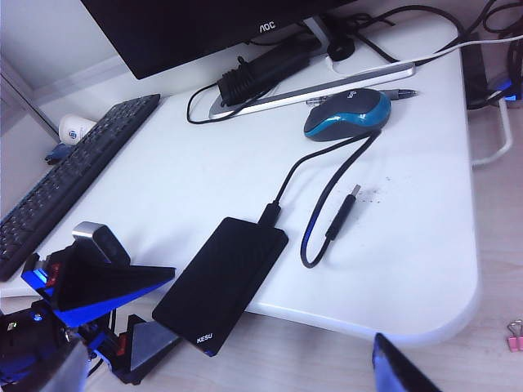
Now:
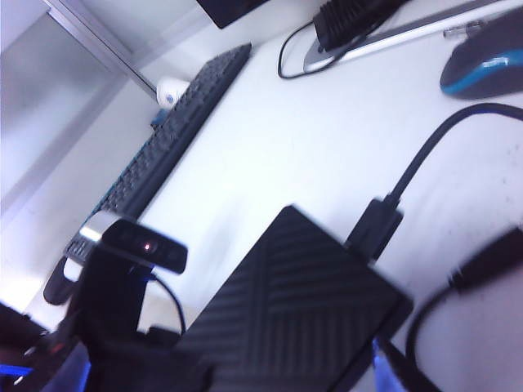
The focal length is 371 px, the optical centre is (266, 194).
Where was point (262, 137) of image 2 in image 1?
[176, 165]
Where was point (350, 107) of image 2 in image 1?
[246, 144]
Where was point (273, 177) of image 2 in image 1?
[188, 192]
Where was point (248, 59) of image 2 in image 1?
[157, 106]
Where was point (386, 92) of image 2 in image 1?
[271, 136]
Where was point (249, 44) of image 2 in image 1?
[158, 95]
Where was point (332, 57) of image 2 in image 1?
[232, 110]
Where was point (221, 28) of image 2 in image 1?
[138, 79]
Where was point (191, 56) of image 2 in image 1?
[99, 99]
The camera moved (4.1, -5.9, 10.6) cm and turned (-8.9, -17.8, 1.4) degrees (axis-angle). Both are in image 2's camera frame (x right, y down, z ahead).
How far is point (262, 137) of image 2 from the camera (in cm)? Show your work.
Match in image 1: (176, 165)
Lens distortion: small
With the camera's turn undone = (176, 165) rotated by (8.9, 17.8, -1.4) degrees = (291, 108)
Parallax in x = 291 - 262 = 29 px
Pixels from centre = 291 - 266 = 25 px
Depth = (focal length · move right - pixels from centre · move ahead) / parallax = (371 · 4.1 - 25 · 10.6) / 29 = (1521.1 - 265) / 29 = 1256.1 / 29 = 43.3 cm
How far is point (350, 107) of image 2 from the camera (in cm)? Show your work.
Match in image 1: (246, 144)
Lens distortion: small
With the camera's turn undone = (246, 144) rotated by (8.9, 17.8, -1.4) degrees = (363, 80)
Parallax in y = 80 - 107 = -27 px
Pixels from centre = 80 - 194 = -114 px
Depth = (focal length · move down - pixels from centre · move ahead) / parallax = (371 · (-5.9) - (-114) · 10.6) / (-27) = (-2188.9 - (-1208.4)) / (-27) = -980.5 / (-27) = 36.3 cm
